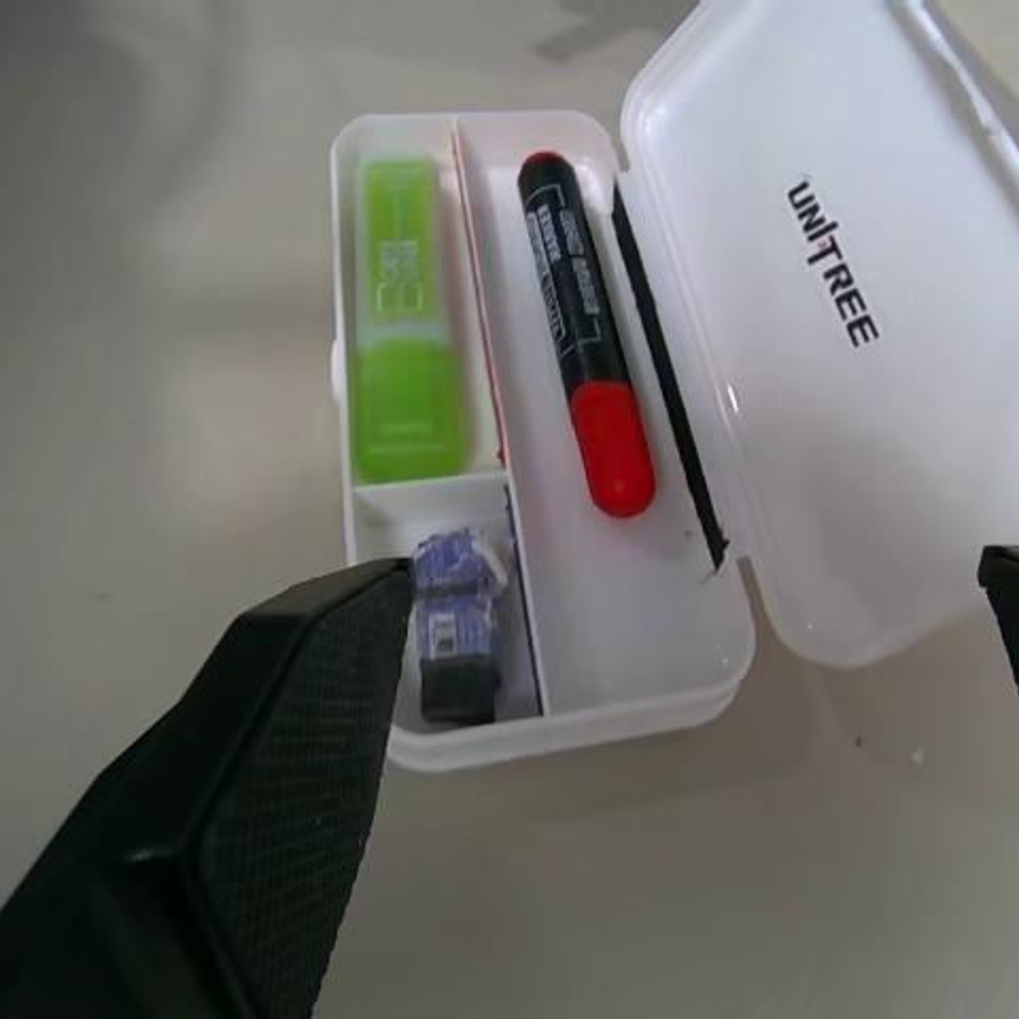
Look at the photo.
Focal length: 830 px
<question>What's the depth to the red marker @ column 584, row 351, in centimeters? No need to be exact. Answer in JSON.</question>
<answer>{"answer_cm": 22}</answer>
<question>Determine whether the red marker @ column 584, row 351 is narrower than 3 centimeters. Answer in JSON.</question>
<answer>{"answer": true}</answer>
